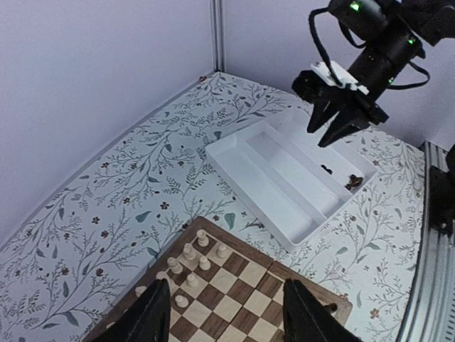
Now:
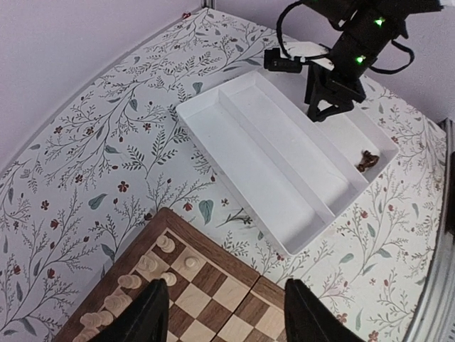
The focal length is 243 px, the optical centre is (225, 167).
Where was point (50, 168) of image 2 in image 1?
[99, 193]
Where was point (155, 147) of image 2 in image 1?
[188, 177]
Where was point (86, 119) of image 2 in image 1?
[129, 157]
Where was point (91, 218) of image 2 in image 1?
[138, 228]
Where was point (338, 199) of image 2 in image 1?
[331, 210]
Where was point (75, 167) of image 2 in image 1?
[123, 192]
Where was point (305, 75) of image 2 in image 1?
[300, 121]
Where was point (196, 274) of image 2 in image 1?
[225, 261]
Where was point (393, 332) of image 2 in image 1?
[393, 310]
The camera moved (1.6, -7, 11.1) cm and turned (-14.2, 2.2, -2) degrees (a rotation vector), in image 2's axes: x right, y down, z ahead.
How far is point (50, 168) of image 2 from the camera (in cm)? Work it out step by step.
In image 1: (99, 193)
Lens distortion: too large to triangulate
Depth ≈ 33.5 cm
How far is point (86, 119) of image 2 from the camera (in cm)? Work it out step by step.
In image 1: (129, 157)
Lens distortion: too large to triangulate
Depth ≈ 38.2 cm
